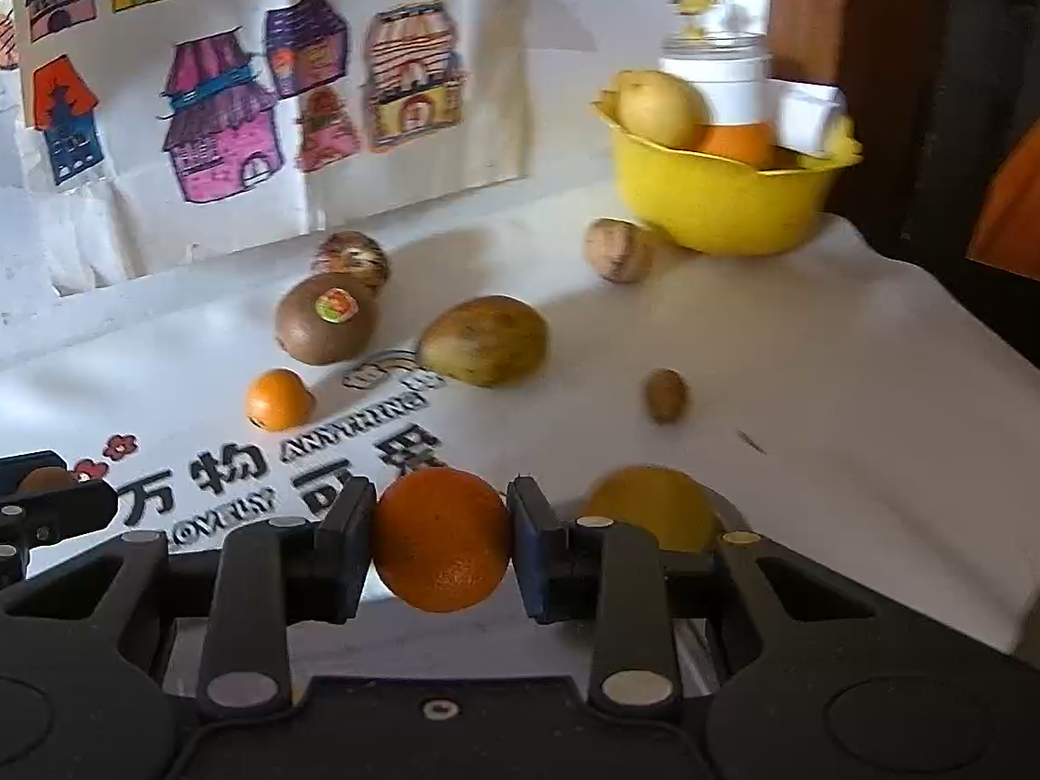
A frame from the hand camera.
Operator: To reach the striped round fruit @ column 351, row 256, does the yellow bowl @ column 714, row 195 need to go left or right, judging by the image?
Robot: left
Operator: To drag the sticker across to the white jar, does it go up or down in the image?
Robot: up
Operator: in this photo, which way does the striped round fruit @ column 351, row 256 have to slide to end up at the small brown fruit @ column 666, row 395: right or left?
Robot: right
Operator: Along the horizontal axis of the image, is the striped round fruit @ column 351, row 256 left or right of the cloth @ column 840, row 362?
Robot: left
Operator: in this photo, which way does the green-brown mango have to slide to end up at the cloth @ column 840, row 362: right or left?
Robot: right
